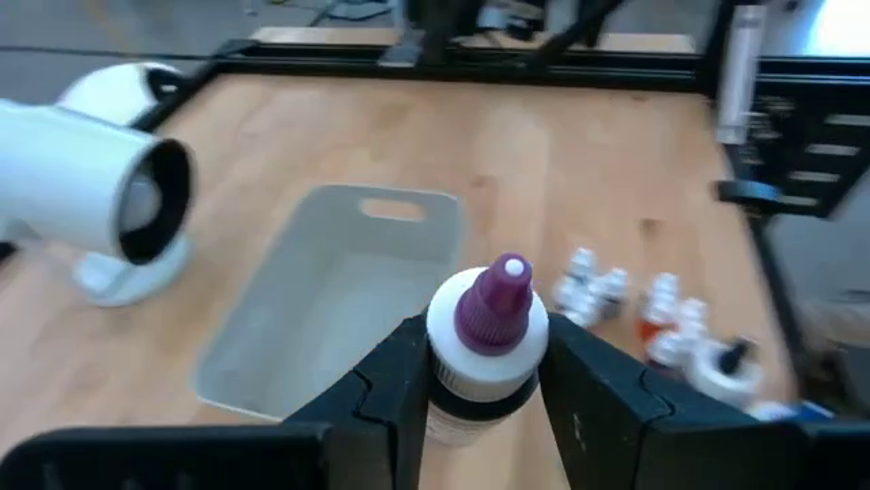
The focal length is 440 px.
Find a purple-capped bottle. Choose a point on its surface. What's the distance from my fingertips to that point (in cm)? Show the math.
Where the fingertips would meet: at (479, 327), depth: about 11.0 cm
Purple-capped bottle: at (487, 321), depth: about 8.3 cm
Ahead = object depth - fingertip depth = 8.3 - 11.0 = -2.7 cm
Right of the fingertips: about -0.1 cm
Down from the fingertips: about -0.6 cm
Total distance = sqrt(ahead^2 + right^2 + down^2) = sqrt((-2.7)^2 + (-0.1)^2 + (-0.6)^2) = 2.8 cm
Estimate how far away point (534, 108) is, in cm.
57.9
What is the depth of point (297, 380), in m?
0.34
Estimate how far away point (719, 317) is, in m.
0.35
